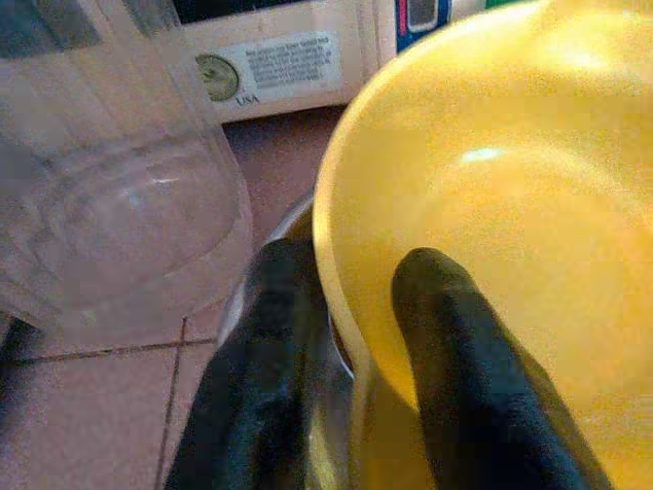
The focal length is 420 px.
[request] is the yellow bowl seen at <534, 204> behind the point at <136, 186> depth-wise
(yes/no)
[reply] no
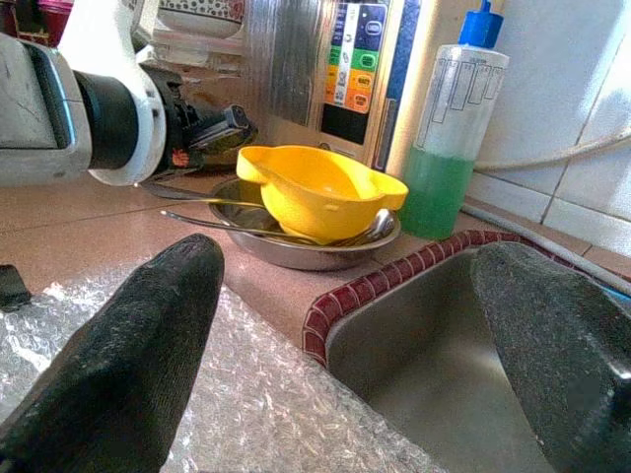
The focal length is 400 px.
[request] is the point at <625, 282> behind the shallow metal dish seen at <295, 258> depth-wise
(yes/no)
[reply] yes
